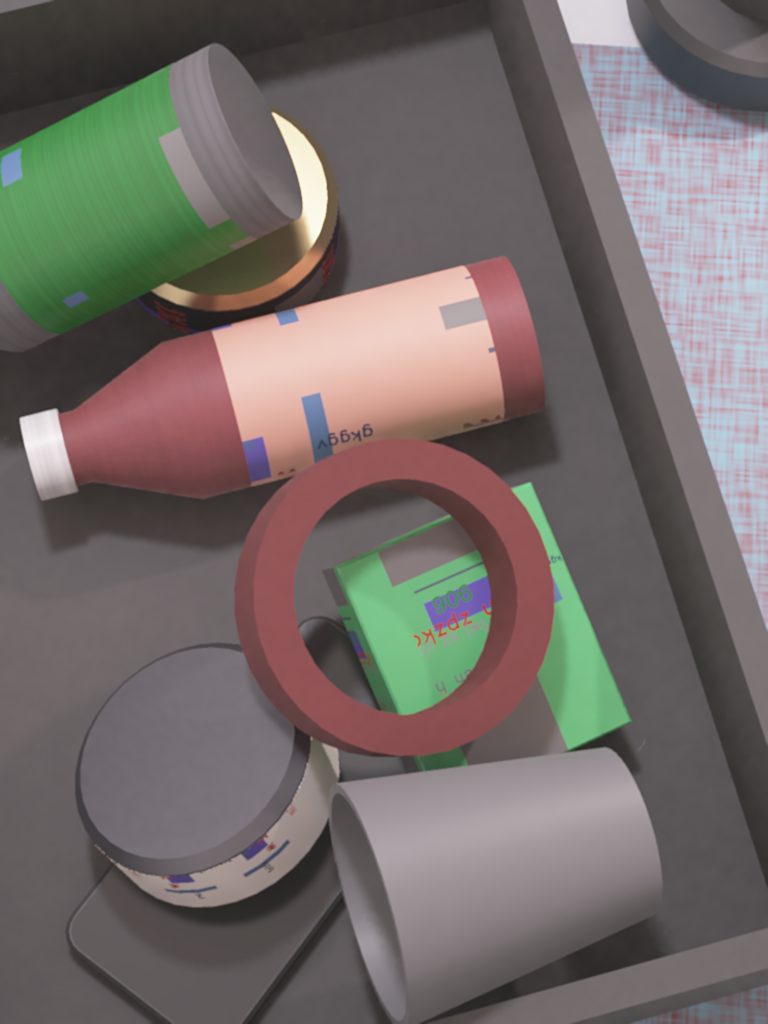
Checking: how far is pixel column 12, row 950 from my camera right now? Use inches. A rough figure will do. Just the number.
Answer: 32
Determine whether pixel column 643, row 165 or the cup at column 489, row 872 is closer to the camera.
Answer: cup at column 489, row 872
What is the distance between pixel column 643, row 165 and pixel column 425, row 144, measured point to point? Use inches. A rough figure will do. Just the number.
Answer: 3
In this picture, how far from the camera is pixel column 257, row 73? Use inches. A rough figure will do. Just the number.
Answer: 36
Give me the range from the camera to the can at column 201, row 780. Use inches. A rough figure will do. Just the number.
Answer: 30
